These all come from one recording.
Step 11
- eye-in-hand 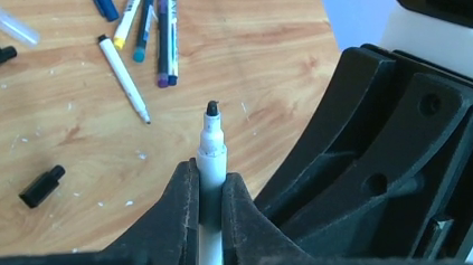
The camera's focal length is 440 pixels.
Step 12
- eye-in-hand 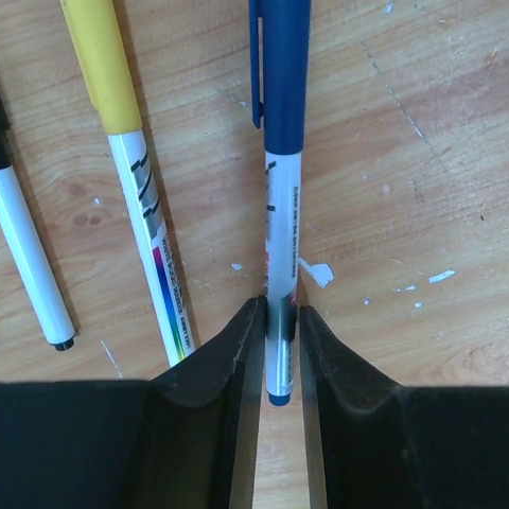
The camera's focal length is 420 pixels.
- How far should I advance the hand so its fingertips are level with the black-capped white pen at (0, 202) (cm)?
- 1.3 cm
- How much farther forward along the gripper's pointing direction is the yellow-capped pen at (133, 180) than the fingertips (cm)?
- 1.4 cm
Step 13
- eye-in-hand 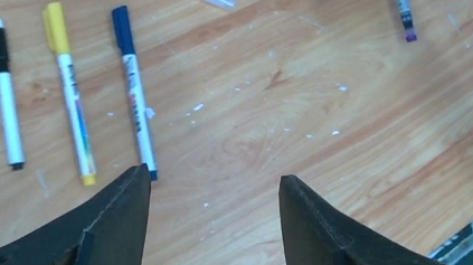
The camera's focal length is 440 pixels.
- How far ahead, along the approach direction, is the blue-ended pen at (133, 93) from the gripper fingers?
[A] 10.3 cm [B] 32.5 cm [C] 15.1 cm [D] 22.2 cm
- [C]
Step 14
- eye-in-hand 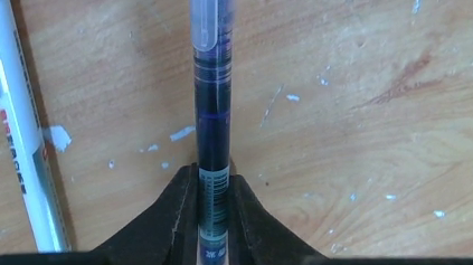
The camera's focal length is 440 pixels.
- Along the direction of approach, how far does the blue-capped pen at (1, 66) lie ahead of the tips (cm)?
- 0.9 cm
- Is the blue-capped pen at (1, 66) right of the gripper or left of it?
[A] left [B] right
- [A]
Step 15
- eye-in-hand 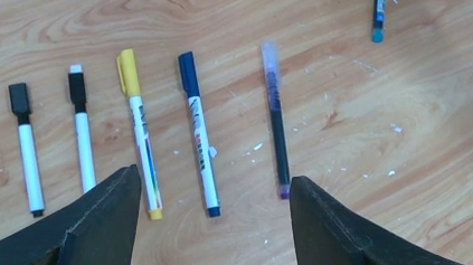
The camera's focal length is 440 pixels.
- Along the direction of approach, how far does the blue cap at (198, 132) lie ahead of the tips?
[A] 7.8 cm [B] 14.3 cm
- [B]
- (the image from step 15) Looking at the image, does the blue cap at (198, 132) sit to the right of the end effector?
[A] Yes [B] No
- [B]
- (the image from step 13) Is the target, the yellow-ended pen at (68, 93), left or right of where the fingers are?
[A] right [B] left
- [B]
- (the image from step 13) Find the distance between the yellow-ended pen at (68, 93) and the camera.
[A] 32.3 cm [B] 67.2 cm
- [A]
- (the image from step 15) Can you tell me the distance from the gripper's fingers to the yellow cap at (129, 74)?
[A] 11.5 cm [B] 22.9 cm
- [B]
